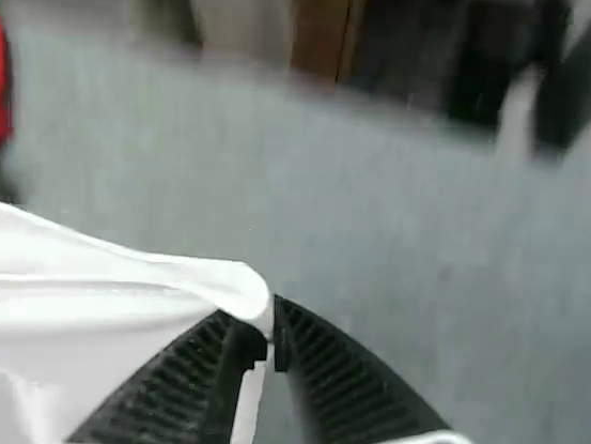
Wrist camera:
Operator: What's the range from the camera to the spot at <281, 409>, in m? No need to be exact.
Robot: 0.36 m
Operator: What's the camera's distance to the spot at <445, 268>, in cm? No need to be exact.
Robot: 41 cm
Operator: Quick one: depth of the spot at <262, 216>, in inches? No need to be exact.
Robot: 17 in
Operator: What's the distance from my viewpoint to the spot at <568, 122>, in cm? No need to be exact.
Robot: 101 cm
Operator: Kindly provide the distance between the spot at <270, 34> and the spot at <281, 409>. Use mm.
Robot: 629 mm
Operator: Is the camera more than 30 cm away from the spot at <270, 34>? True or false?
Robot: true
